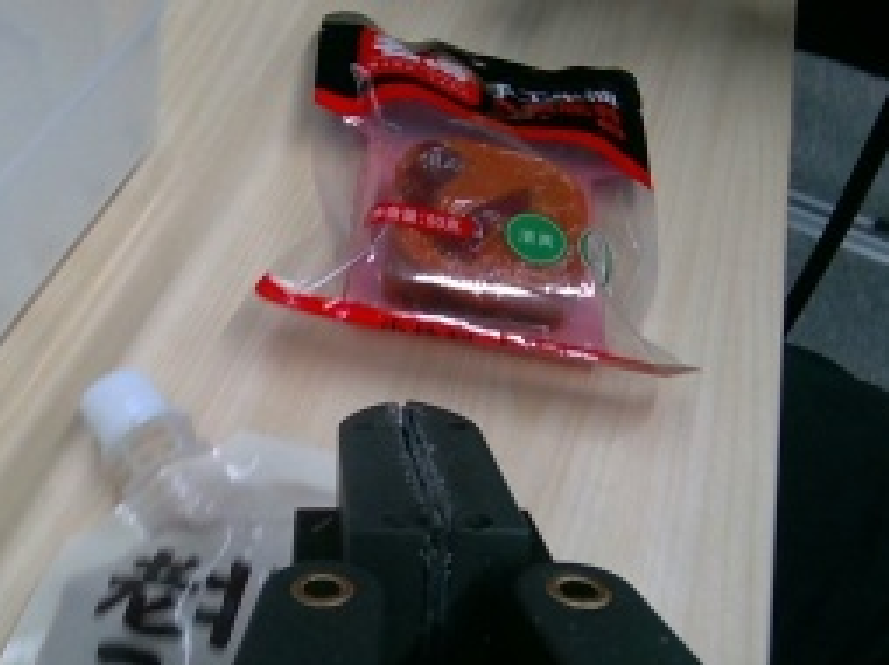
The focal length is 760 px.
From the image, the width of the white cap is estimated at 1.6 cm.
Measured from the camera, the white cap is 16.9 cm away.
